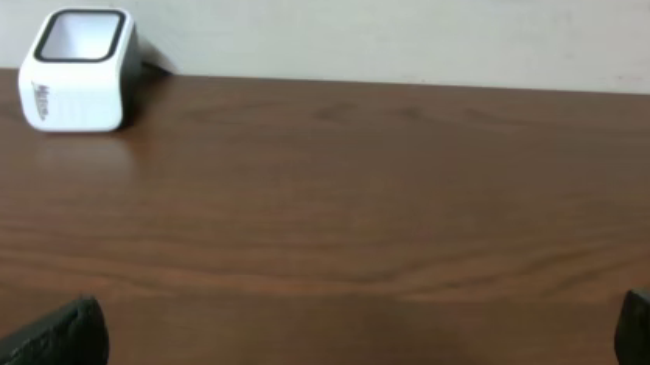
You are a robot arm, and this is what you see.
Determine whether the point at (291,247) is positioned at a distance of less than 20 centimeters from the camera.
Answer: No
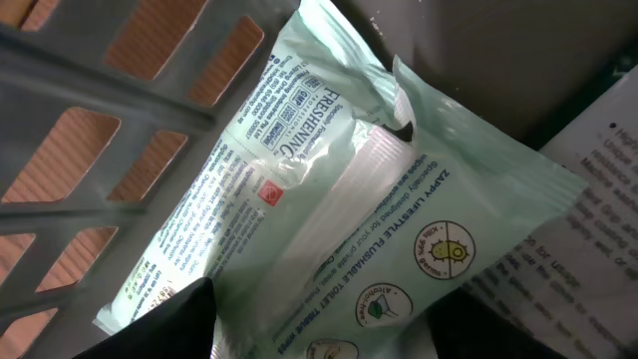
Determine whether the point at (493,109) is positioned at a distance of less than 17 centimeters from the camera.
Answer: Yes
